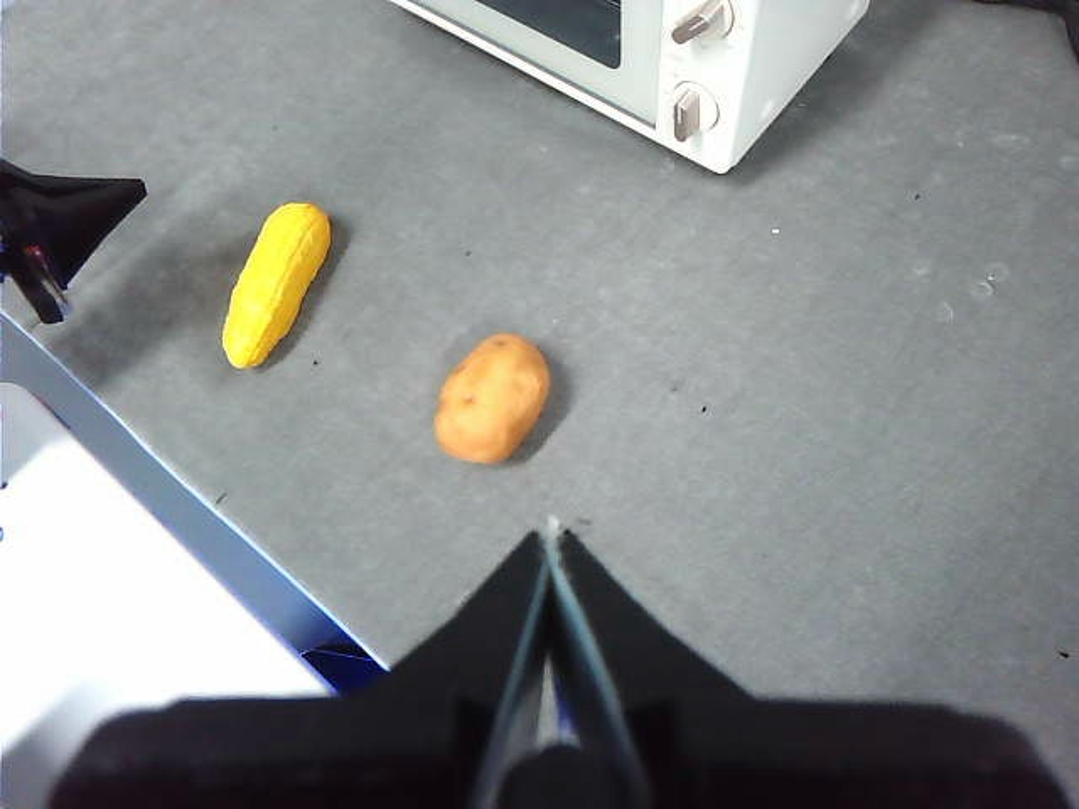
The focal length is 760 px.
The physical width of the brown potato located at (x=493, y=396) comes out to 6.4 centimeters.
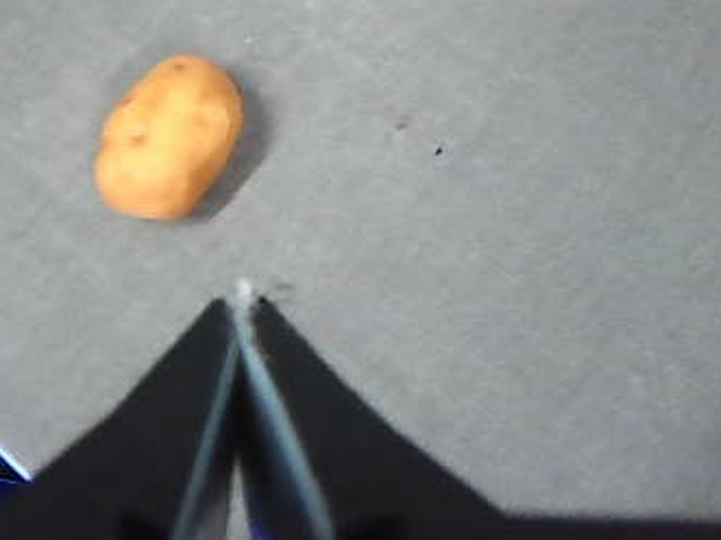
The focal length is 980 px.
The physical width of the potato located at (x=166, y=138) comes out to 6.3 centimeters.
